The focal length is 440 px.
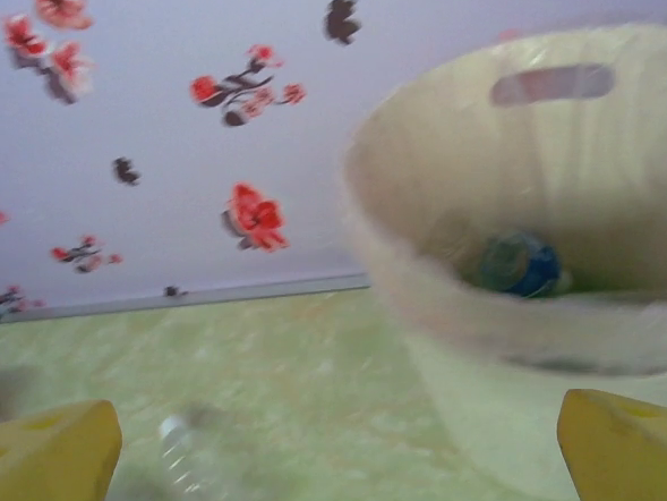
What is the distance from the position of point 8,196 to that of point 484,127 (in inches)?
24.91

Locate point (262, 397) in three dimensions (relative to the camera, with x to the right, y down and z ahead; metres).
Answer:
(-0.086, 0.176, 0.529)

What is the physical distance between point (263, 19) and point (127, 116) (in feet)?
0.666

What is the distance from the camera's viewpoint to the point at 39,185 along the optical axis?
58.8 centimetres

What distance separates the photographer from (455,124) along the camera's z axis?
1.223ft

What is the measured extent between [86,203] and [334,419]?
1.446ft

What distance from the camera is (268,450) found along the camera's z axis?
48.0 cm

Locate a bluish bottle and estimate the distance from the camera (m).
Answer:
[519, 264], 0.418 m

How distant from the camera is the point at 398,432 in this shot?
0.456 meters

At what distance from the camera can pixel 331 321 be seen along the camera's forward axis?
0.578 meters

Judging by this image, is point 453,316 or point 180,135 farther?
point 180,135

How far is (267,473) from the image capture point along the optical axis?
46.3 centimetres

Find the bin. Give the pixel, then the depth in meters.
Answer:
(496, 402), 0.260 meters

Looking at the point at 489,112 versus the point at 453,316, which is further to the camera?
the point at 489,112

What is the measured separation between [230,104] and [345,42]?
14.3cm

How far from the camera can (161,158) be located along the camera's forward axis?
0.535 m

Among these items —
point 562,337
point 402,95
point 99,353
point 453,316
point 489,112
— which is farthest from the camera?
point 99,353

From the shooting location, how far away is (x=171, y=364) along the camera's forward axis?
23.70 inches

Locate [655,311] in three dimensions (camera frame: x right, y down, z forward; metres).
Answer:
(0.118, 0.022, 0.162)
